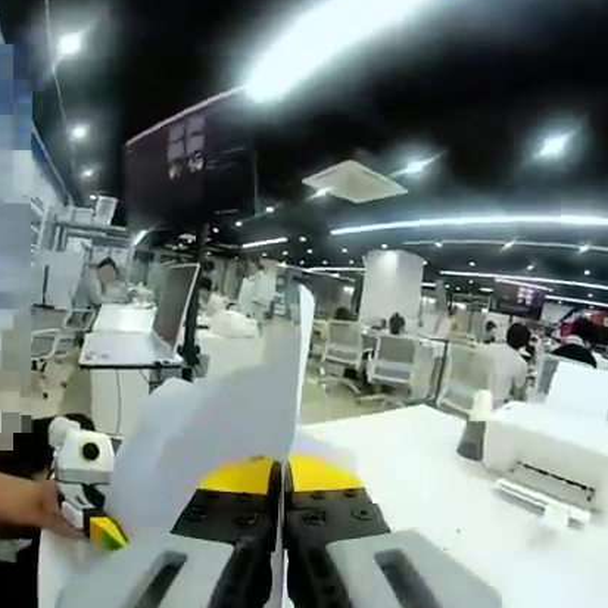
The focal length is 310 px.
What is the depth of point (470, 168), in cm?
256.4
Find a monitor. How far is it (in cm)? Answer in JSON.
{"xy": [181, 277], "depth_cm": 84.1}
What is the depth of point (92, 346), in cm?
73.6
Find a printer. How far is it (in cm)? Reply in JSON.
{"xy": [532, 439], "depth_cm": 47.4}
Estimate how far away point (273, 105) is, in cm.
229.7
